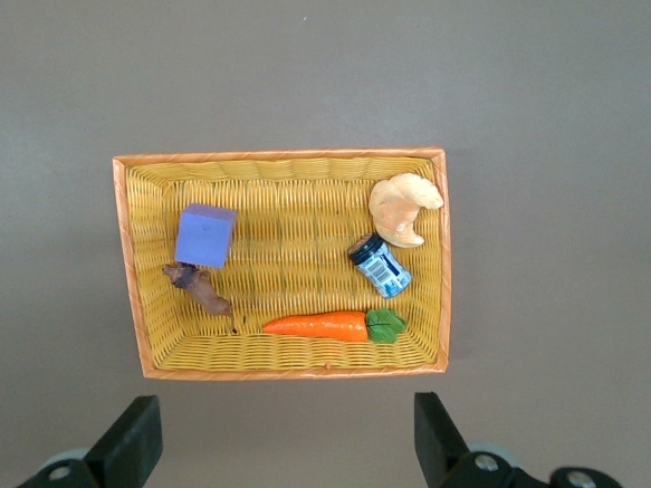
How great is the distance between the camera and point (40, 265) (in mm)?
588

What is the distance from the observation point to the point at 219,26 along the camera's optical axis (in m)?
0.539

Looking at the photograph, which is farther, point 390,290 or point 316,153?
point 390,290

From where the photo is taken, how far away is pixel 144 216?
0.537 m

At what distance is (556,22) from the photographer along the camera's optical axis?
544 millimetres

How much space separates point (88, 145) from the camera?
1.842 ft

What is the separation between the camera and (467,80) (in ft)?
1.819

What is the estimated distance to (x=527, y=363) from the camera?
24.48 inches

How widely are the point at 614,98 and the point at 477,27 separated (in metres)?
0.202

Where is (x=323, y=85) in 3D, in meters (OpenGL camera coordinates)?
(-0.003, 0.204, -0.553)

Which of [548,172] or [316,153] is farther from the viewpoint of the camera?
[548,172]

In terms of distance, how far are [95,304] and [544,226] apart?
629 mm

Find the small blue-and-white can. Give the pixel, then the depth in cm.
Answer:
[382, 266], 54.7 cm

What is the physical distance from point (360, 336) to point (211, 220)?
246mm

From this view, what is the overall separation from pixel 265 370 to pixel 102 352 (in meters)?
0.248

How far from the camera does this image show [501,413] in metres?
0.635

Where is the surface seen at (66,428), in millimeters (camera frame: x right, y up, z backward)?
(-385, -274, -629)
